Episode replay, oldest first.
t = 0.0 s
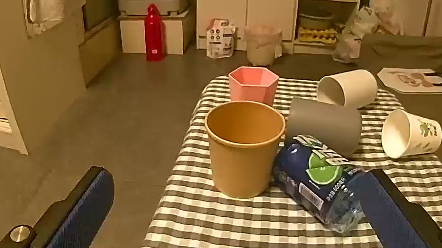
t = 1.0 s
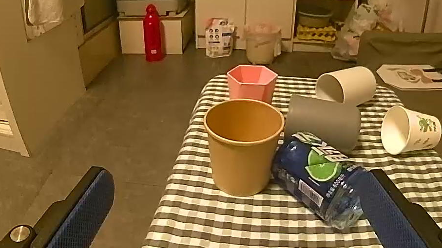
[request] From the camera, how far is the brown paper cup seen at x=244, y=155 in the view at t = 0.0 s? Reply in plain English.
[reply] The estimated depth of the brown paper cup seen at x=244, y=155 in the view at t = 0.0 s from the camera is 29.6 centimetres.
